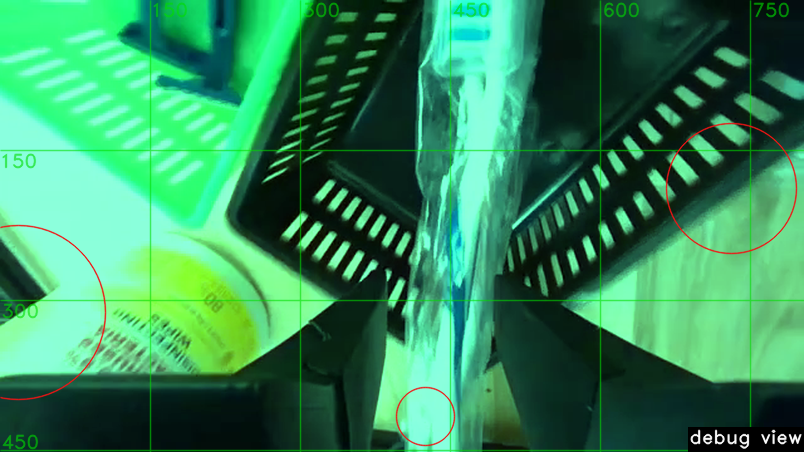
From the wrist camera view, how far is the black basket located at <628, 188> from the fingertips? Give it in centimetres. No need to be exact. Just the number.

7

